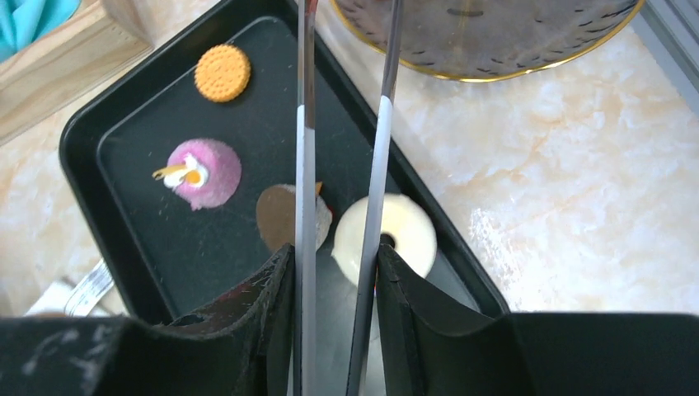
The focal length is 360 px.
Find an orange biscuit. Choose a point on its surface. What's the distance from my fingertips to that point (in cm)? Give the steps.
Where the fingertips would meet: at (340, 249), depth ≈ 14.9 cm
Orange biscuit: at (222, 73), depth ≈ 29.4 cm
Ahead = object depth - fingertip depth = 29.4 - 14.9 = 14.5 cm
Right of the fingertips ≈ -10.2 cm
Down from the fingertips ≈ -12.5 cm
Total distance = √(ahead² + right² + down²) = √(14.5² + (-10.2)² + (-12.5)²) = 21.7 cm
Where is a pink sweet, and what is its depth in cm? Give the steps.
Position in the image: (209, 152)
Edges: (198, 139), (214, 206)
Size in pixels = √((214 - 198)² + (206 - 139)²) = 69 px
Real size ≈ 5.4 cm
Distance = focal length · real size / size in pixels = 360 · 5.4 / 69 = 28.2 cm
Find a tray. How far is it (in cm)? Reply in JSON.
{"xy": [180, 253], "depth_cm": 29.7}
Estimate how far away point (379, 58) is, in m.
0.286
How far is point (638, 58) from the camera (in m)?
0.249
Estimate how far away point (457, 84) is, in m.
0.271
